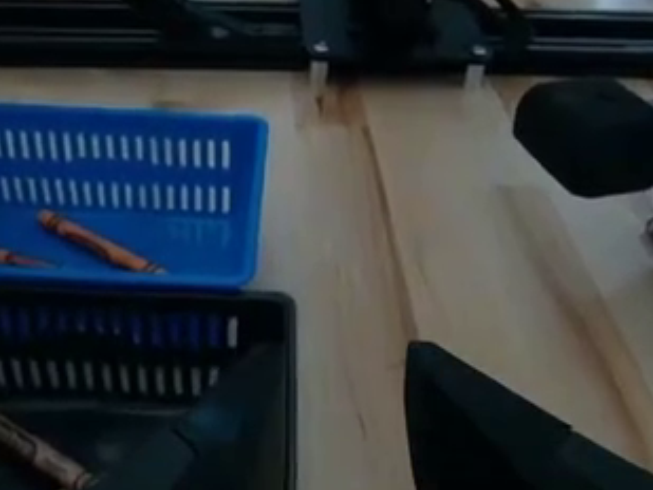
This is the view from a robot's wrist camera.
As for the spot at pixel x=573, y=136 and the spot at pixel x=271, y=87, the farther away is the spot at pixel x=271, y=87.
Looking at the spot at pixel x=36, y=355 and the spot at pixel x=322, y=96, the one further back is the spot at pixel x=322, y=96.
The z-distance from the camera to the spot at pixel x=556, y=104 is 11.6 inches.
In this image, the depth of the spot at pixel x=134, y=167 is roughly 13.0 inches.
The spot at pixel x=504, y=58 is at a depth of 19.3 inches.
